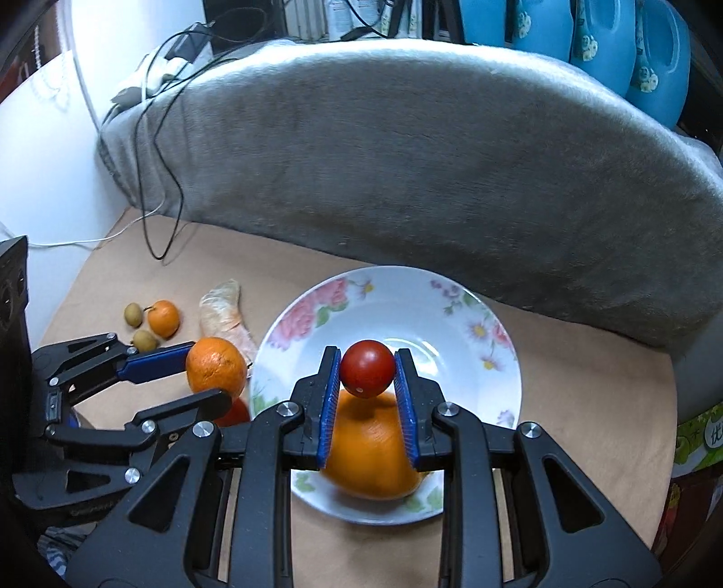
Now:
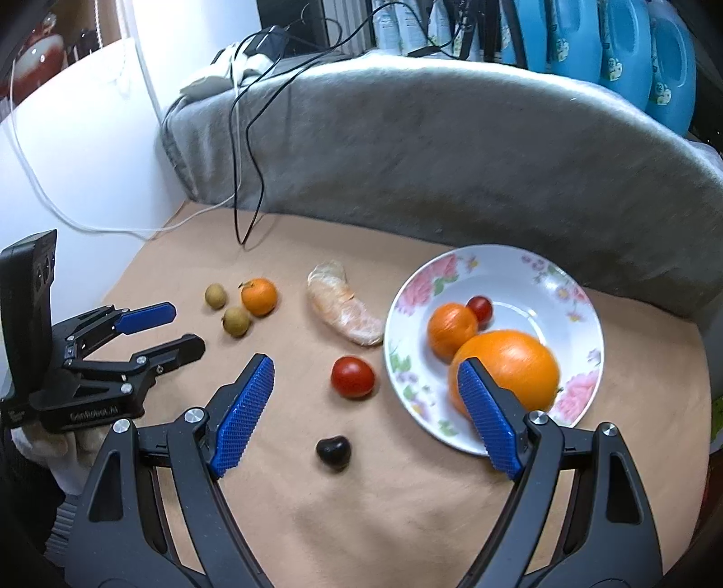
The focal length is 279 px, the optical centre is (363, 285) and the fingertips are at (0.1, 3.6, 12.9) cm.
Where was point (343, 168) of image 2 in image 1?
[237, 179]
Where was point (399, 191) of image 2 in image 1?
[291, 202]
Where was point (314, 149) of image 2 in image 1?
[211, 160]
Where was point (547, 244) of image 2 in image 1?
[469, 263]
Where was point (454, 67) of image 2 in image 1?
[331, 51]
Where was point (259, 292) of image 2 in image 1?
[161, 315]
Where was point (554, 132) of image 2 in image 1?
[467, 121]
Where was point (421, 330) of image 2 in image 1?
[295, 369]
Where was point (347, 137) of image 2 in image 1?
[234, 147]
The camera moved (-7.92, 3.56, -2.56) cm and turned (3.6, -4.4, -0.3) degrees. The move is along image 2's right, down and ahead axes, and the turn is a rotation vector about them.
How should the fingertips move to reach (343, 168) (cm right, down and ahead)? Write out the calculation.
Same point in image 1: (237, 179)
Lens distortion: too large to triangulate
Depth by eye ≈ 27.5 cm
Right of the camera ≈ -2.1 cm
Down from the camera ≈ -12.3 cm
From the fingertips = (right, down, depth) − fingertips = (-2.1, -12.3, 27.5) − (0.1, 3.6, 12.9) = (-2.2, -15.9, 14.6) cm
Is that point where the fingertips would close? no
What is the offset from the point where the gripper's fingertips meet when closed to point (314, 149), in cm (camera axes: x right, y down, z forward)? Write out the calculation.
Same point in image 1: (211, 160)
Lens distortion: too large to triangulate
Depth by eye ≈ 26.9 cm
Right of the camera ≈ -5.2 cm
Down from the camera ≈ -14.5 cm
From the fingertips = (right, down, depth) − fingertips = (-5.2, -14.5, 26.9) − (0.1, 3.6, 12.9) = (-5.3, -18.1, 14.0) cm
Is that point where the fingertips would close? no
